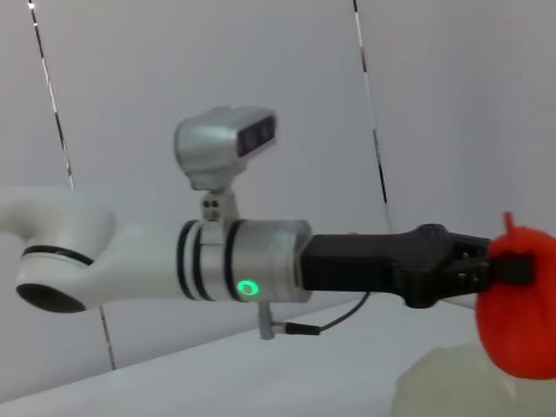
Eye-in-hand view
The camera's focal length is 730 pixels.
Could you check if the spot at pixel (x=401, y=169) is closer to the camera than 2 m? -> Yes
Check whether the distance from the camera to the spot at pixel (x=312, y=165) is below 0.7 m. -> No
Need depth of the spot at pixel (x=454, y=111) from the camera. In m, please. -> 0.834 m
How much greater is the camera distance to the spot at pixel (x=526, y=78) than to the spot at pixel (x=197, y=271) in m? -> 0.246 m
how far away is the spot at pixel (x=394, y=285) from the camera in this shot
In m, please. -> 0.433 m
